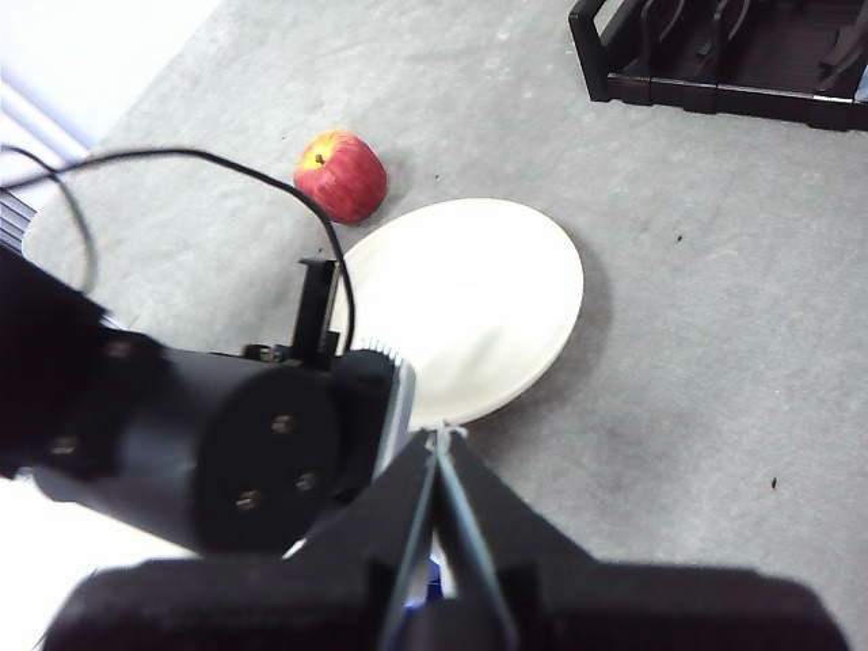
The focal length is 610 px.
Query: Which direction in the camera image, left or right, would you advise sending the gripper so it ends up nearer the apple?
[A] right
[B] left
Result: [B]
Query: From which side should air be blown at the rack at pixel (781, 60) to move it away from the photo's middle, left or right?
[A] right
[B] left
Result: [B]
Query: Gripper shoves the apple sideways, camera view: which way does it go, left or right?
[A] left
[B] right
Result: [A]
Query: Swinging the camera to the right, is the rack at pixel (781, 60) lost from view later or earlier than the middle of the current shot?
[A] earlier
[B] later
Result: [B]
